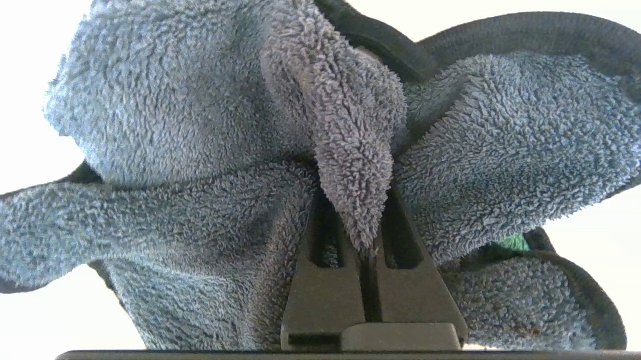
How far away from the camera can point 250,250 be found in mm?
118

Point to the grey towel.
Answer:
(201, 125)

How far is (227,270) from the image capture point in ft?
0.381
